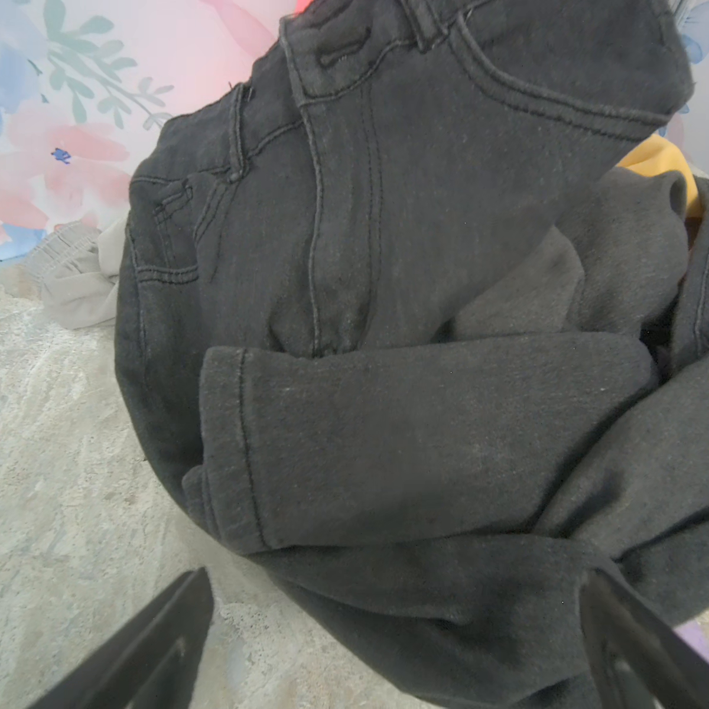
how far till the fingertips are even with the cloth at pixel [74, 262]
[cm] 25.2 cm.
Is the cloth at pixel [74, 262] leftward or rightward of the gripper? Left.
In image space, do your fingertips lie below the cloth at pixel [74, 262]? Yes.
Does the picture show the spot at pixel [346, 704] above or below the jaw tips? Below.
